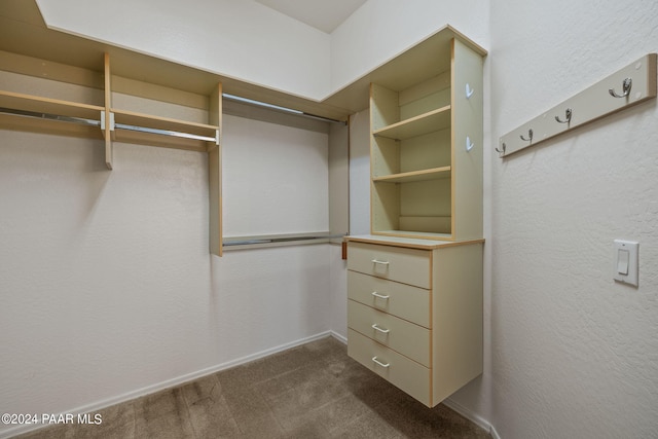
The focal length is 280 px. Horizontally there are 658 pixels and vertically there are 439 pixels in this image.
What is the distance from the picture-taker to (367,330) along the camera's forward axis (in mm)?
1644

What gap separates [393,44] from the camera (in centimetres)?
211

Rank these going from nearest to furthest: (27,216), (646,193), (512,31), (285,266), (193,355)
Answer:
(646,193) < (512,31) < (27,216) < (193,355) < (285,266)

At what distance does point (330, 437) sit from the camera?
155 centimetres

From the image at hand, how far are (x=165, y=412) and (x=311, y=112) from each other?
7.94 ft

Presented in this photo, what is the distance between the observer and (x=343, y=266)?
2.66 m

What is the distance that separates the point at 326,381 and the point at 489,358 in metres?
1.12

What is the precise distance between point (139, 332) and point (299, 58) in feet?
8.35

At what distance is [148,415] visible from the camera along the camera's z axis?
1.72 meters

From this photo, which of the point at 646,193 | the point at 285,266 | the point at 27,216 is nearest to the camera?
the point at 646,193

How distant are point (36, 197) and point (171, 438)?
157 cm

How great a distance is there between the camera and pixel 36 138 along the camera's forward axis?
1.62m

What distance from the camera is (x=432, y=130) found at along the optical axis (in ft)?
5.89

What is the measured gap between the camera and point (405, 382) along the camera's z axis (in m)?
1.43

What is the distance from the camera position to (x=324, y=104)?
2.29 meters

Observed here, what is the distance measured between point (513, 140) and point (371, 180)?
837 mm

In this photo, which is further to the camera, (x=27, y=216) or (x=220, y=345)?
(x=220, y=345)

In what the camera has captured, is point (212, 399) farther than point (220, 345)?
No

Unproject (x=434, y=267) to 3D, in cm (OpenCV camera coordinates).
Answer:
(49, 23, 130)

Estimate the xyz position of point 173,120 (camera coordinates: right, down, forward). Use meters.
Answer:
(-0.96, -0.61, 1.73)

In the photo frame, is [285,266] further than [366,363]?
Yes

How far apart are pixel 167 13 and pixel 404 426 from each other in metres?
3.05

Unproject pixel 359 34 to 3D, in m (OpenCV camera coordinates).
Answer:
(0.26, -1.60, 2.42)
